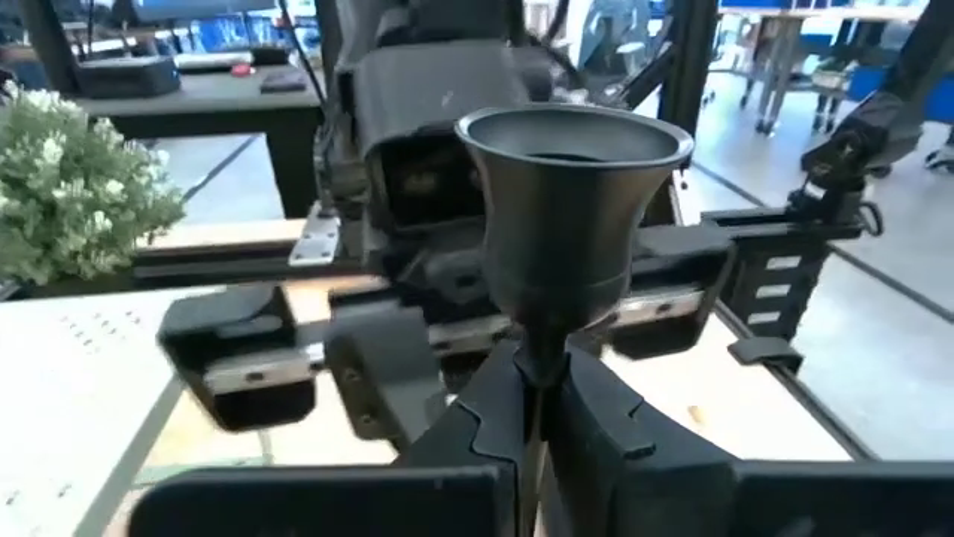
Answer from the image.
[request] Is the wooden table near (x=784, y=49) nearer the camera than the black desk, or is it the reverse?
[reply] black desk
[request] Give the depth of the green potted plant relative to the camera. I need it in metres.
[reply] 0.370
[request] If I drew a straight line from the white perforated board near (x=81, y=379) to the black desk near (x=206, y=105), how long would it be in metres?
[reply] 0.707
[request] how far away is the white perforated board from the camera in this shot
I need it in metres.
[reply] 0.215
